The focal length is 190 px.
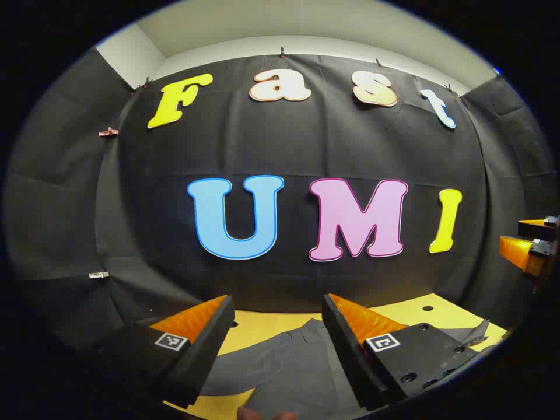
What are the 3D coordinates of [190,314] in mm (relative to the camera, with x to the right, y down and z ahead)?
(-62, 82, 99)

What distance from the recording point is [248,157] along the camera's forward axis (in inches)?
23.31

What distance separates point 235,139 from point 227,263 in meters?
0.498

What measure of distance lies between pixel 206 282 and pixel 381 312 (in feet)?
2.429

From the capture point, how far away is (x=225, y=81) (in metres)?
0.597

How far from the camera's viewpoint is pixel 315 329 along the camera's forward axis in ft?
1.755

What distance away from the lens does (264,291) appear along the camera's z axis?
64.8cm

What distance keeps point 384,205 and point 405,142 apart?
310 mm

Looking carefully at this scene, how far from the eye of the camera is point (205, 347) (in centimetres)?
6.7

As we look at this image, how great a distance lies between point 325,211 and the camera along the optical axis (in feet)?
1.940

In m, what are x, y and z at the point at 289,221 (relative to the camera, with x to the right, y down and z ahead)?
(0.029, 0.044, 0.601)

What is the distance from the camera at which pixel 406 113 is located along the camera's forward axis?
0.552 m

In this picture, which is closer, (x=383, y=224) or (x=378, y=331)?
(x=378, y=331)

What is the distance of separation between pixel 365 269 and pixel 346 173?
400 mm

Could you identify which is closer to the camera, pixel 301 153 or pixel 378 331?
pixel 378 331

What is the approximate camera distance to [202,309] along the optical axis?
0.111 m

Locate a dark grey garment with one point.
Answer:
(285, 364)

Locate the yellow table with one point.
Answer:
(431, 315)
